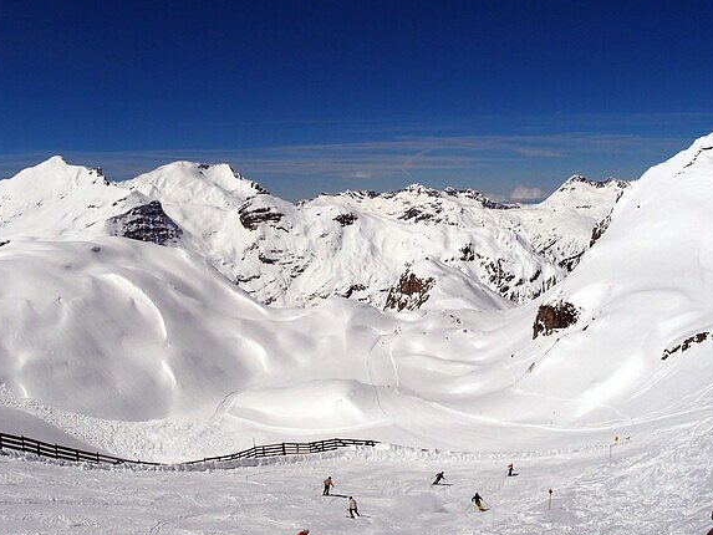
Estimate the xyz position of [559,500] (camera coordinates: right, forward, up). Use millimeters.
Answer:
(5360, 18255, -6149)

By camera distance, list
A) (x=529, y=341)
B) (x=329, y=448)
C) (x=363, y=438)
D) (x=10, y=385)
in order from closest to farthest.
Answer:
(x=329, y=448) → (x=363, y=438) → (x=10, y=385) → (x=529, y=341)

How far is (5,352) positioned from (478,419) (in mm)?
38407

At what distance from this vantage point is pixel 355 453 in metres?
30.1

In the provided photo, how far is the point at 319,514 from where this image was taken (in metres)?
19.0

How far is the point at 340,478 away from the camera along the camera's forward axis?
80.8ft

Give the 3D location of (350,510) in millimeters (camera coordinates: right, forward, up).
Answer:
(-152, 19075, -6657)

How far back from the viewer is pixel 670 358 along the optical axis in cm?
3838

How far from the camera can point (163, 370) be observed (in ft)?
215

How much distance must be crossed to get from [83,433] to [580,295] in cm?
3889

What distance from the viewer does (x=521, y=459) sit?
90.6ft

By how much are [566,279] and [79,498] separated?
53980 millimetres

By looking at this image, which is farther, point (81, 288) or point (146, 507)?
point (81, 288)

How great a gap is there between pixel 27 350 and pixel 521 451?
144 ft

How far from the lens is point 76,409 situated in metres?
53.6

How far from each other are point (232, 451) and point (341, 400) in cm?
817

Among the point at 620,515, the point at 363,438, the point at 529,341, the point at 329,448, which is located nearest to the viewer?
the point at 620,515

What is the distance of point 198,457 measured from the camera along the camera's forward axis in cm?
4467

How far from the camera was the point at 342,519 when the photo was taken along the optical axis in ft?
61.4

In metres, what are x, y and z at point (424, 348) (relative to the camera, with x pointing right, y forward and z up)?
(7.94, 79.72, -9.39)

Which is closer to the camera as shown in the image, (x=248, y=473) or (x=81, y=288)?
(x=248, y=473)

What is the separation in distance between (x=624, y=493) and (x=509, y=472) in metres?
7.17

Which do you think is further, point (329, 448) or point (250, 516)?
point (329, 448)
